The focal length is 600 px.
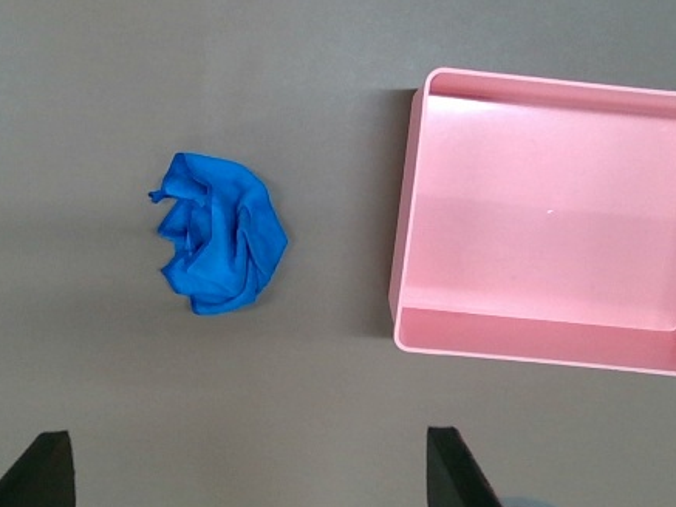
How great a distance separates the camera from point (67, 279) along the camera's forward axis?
1.977 ft

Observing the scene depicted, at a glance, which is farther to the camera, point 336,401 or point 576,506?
point 576,506

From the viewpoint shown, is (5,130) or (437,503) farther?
(5,130)

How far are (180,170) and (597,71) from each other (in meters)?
0.417

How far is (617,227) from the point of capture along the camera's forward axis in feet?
2.045

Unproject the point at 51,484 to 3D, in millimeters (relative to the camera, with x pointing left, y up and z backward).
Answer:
(66, -53, -135)

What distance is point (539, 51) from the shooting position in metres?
0.583

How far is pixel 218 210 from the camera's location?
565 millimetres

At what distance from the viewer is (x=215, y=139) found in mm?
582

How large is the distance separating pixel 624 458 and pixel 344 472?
302 mm

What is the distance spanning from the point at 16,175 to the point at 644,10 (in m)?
0.636

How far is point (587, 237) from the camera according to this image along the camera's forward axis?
0.623 m

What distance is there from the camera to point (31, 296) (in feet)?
1.982

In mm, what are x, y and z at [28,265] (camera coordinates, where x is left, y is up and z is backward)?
(321, -12, -597)

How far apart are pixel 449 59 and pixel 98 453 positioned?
1.819 feet

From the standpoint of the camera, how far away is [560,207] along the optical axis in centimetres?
61.5

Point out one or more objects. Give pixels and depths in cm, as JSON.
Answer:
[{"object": "pink bin", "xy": [553, 227], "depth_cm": 61.9}]
